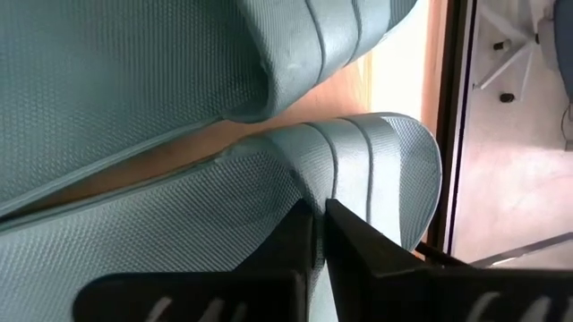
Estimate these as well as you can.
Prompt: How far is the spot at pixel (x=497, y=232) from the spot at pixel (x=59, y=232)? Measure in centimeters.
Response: ~266 centimeters

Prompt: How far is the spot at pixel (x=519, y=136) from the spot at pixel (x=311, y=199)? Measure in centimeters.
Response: ~260 centimeters

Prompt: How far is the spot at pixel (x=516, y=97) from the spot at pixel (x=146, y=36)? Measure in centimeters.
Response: ~253 centimeters

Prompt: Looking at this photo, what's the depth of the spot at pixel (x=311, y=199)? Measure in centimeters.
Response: ~10 centimeters

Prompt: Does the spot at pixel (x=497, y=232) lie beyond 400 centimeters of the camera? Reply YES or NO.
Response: NO

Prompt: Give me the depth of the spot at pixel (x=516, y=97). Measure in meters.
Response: ~2.01 meters

